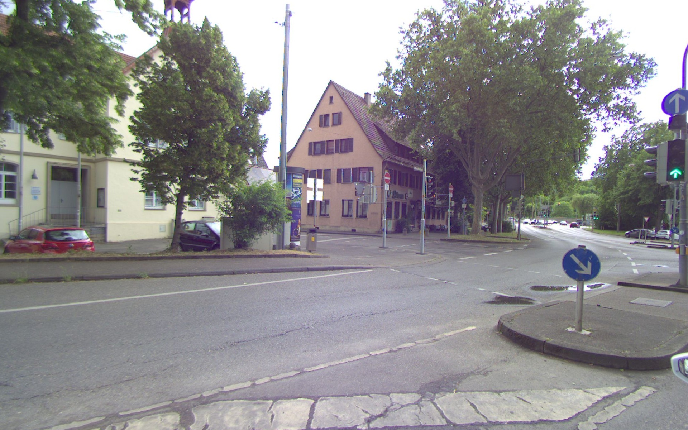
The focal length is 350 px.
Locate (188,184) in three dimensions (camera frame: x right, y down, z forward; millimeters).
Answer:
(-4993, -992, 11137)

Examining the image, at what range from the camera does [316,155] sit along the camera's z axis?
3603 cm

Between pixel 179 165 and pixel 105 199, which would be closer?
pixel 179 165

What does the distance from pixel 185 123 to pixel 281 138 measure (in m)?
4.76

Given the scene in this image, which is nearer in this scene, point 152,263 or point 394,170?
point 152,263

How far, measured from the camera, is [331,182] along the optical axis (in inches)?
1375

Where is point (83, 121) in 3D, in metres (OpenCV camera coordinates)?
(-9.56, -3.35, 12.80)

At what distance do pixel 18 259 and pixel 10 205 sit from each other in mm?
14927

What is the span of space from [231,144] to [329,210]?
24.6 metres

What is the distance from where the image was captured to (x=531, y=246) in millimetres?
20886

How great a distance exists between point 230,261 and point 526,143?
32.1 m

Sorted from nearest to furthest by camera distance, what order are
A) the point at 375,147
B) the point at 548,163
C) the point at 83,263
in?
the point at 83,263 → the point at 375,147 → the point at 548,163

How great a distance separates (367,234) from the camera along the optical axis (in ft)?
91.0

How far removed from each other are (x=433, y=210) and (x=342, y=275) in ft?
120

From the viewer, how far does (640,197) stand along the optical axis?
56.5m

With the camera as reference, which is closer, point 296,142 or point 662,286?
point 662,286

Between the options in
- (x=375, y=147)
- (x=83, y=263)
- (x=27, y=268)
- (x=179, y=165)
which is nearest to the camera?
(x=27, y=268)

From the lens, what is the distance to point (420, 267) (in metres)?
10.8

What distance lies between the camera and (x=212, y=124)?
30.7ft

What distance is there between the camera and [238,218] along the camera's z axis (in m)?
11.7

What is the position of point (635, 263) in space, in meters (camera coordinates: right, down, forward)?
(11.10, 1.68, 13.54)

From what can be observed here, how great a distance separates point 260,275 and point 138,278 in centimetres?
252

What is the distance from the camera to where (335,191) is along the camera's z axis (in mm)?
34758
